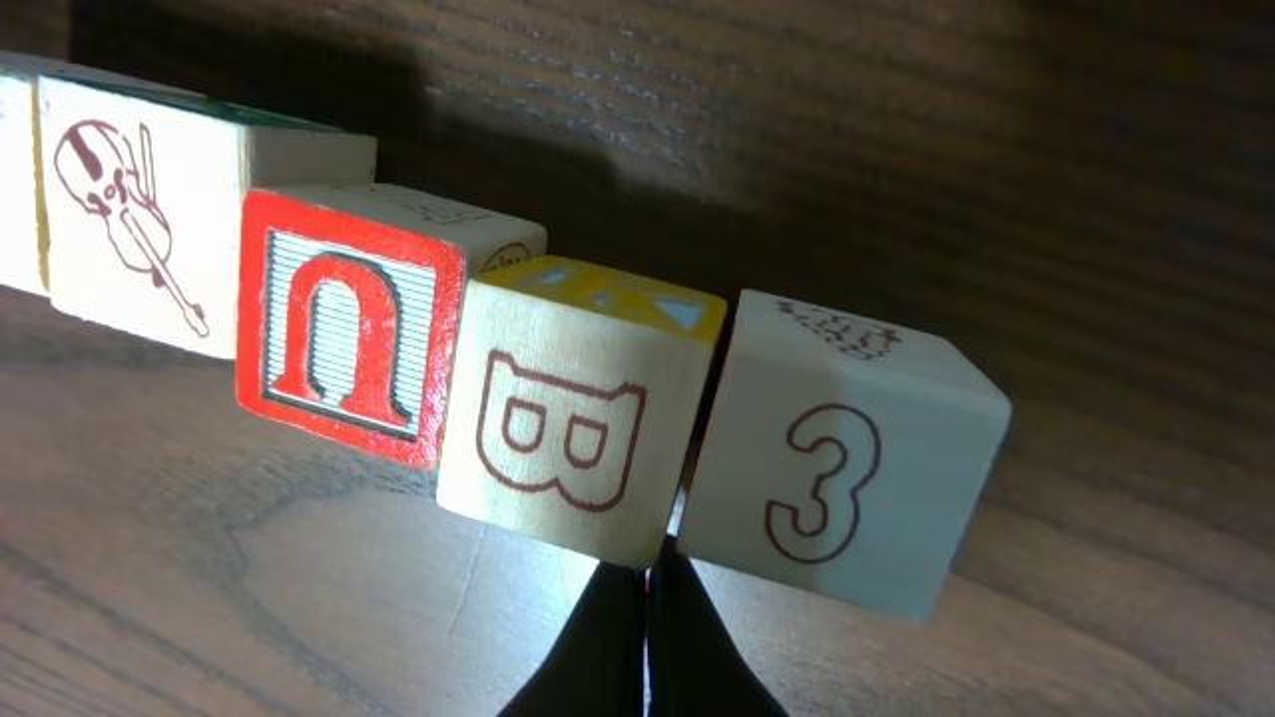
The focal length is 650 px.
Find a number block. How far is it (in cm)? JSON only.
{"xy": [861, 419], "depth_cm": 7.0}
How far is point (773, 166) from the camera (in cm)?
9.2
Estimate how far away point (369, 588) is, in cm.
12.7
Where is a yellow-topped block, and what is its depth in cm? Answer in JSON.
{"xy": [662, 311], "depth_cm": 7.8}
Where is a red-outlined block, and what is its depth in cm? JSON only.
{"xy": [351, 281], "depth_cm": 7.7}
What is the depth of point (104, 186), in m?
0.081
